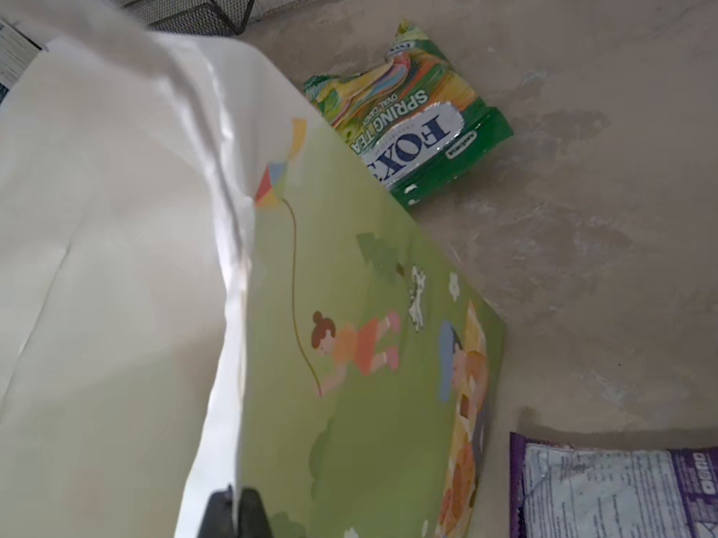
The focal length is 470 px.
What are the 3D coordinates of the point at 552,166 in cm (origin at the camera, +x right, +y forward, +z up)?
(12.0, 35.8, 6.5)

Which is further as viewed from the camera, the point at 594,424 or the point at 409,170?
the point at 409,170

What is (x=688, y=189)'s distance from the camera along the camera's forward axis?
0.321m

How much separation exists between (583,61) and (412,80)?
0.112 metres

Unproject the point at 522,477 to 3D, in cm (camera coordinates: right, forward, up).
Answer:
(7.8, 27.9, -10.0)

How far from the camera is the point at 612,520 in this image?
251 millimetres

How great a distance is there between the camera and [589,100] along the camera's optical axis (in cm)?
36.6

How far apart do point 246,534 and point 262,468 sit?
2.3 cm

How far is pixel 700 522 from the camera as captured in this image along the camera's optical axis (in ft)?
0.786

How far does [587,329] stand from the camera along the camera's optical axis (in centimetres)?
31.2

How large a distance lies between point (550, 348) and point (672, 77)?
0.178 meters

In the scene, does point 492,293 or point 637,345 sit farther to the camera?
point 492,293

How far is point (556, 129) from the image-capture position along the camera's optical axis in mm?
368

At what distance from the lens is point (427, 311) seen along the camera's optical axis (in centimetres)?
20.5

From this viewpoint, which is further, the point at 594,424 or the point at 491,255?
the point at 491,255

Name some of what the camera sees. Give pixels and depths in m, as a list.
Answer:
- green packet (421, 128): 0.374 m

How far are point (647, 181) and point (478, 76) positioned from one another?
0.145 meters

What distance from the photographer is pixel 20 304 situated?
8.41 inches
